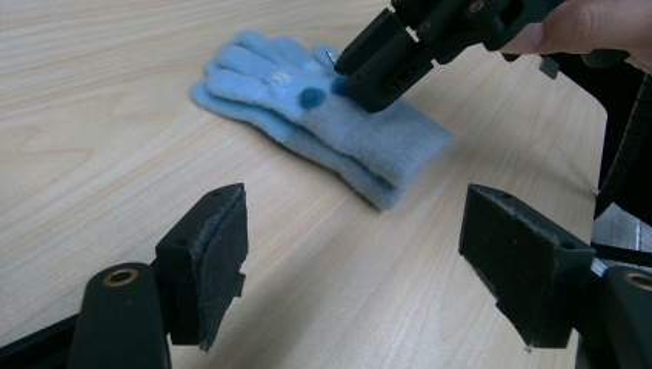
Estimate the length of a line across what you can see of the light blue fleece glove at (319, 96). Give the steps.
Actual size ≈ 13.7 cm
Edges: (223, 47), (434, 155)
Size in the image = √((434 − 223)² + (155 − 47)²) = 237 px
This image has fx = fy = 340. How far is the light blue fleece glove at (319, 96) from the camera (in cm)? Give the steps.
Depth = focal length × actual size / size in the image = 340 × 13.7 / 237 = 19.7 cm
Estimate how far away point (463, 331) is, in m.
0.16
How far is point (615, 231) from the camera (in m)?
1.24
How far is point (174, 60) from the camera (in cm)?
18.7
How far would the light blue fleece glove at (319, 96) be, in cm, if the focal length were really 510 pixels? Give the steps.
Depth = focal length × actual size / size in the image = 510 × 13.7 / 237 = 29.5 cm
